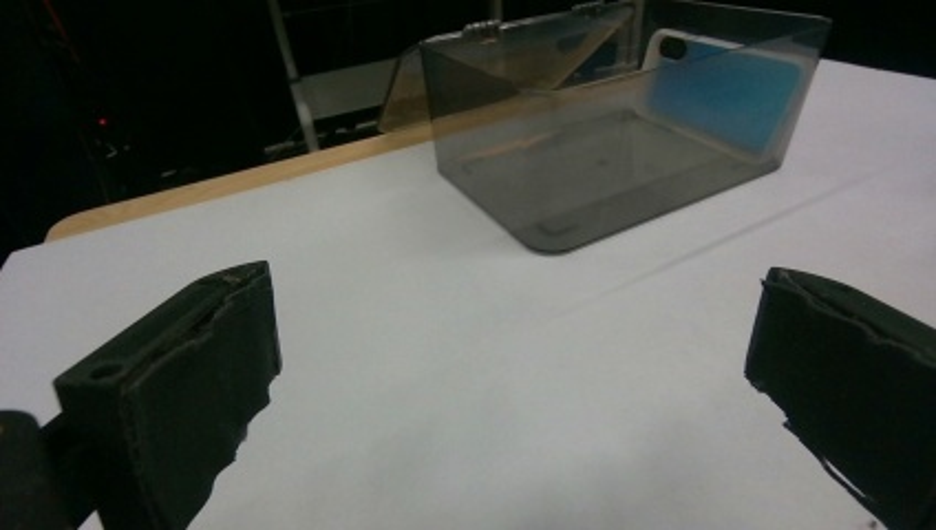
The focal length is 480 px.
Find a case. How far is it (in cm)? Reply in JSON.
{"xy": [612, 107], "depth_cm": 24.6}
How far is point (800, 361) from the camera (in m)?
0.077
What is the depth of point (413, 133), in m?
0.469
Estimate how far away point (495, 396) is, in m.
0.212
